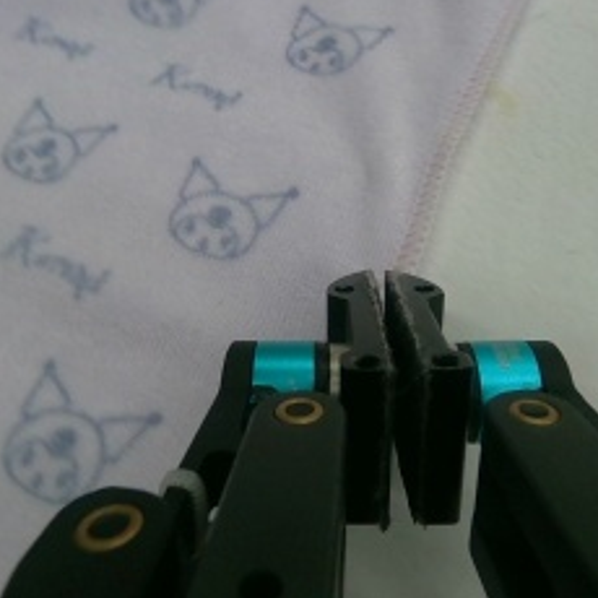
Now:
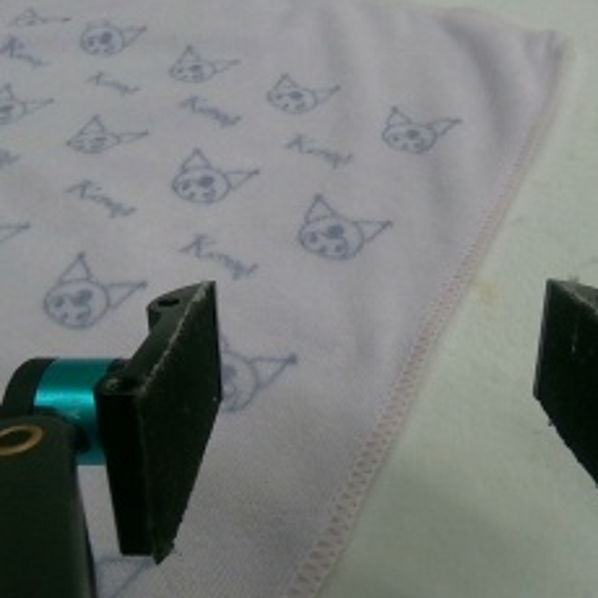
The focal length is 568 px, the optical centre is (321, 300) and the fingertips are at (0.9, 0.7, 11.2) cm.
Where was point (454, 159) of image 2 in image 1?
out of view
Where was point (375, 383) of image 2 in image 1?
[390, 210]
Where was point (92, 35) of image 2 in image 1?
out of view
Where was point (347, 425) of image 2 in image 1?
[364, 260]
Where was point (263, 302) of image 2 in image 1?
[253, 133]
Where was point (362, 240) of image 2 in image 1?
[360, 49]
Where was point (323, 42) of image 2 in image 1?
out of view
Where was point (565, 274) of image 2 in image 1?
out of view
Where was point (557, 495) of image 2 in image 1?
[597, 318]
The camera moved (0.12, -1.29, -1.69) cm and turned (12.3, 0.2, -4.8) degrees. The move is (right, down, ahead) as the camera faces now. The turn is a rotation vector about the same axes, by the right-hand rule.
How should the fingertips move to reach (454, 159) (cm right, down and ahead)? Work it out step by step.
In image 1: out of view, so can't triangulate
Estimated depth ≈ 20.6 cm
Right of the camera = (x - centre x) × depth / focal length = (454 - 321) × 20.6 / 568 = 4.8 cm
Down from the camera = (y - centre y) × depth / focal length = (159 - 300) × 20.6 / 568 = -5.1 cm
Offset = (right, down, depth) - fingertips = (4.8, -5.1, 20.6) - (0.9, 0.7, 11.2) = (3.9, -5.8, 9.4) cm
Between the fingers? no
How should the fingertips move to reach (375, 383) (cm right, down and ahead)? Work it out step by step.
In image 1: (390, 210)
Lens distortion: small
Without the rotation = (390, 210) rotated by (-12.3, -0.2, 4.8) degrees = (389, 339)
Disparity in y = 339 - 383 = -44 px
Pixels from centre = 339 - 300 = 39 px
Depth = (focal length × move down - pixels from centre × move ahead) / disparity = (568 × (-1.29) - 39 × (-1.69)) / (-44) = (-732.72 - (-65.91)) / (-44) = -666.81 / (-44) = 15.2 cm
Right of the camera = (x - centre x) × depth / focal length = (375 - 321) × 15.2 / 568 = 1.4 cm
Down from the camera = (y - centre y) × depth / focal length = (383 - 300) × 15.2 / 568 = 2.2 cm
Offset = (right, down, depth) - fingertips = (1.4, 2.2, 15.2) - (0.9, 0.7, 11.2) = (0.5, 1.5, 4.0) cm
Between the fingers? no
